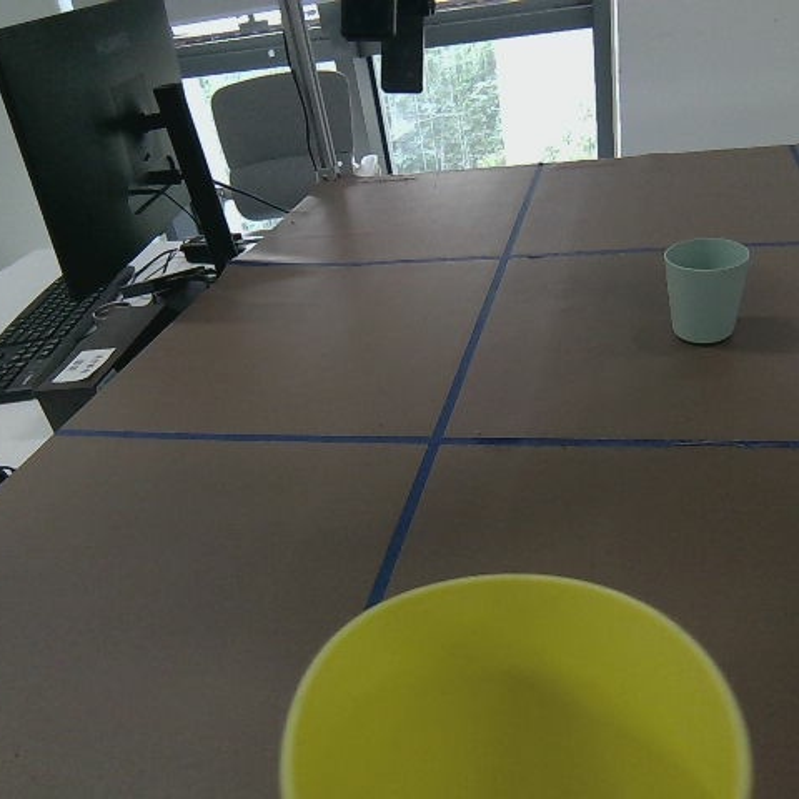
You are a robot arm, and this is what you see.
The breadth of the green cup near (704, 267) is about 2.7 inches.
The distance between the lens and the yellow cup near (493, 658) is 6.6 inches.
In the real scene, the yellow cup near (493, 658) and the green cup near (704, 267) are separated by 26.5 inches, point to point.
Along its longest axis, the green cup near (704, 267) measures 4.1 inches.
